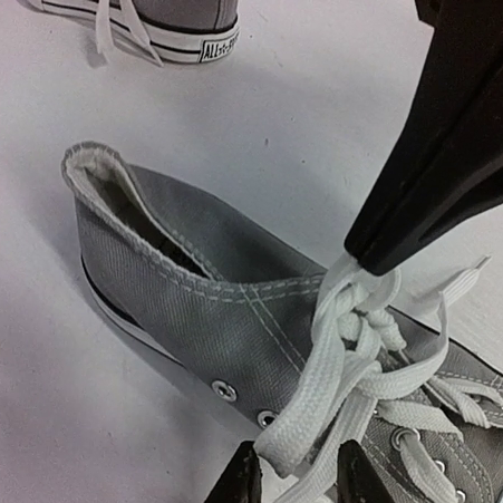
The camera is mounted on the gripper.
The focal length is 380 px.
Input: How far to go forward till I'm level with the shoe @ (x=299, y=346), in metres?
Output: Approximately 0.028 meters.
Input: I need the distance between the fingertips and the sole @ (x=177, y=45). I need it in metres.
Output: Approximately 0.237 meters.
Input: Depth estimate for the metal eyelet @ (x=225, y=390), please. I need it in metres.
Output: Approximately 0.113 meters.
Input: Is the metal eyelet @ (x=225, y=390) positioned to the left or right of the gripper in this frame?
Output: Left.
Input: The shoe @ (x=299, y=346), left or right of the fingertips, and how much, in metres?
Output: Left by 0.002 meters.
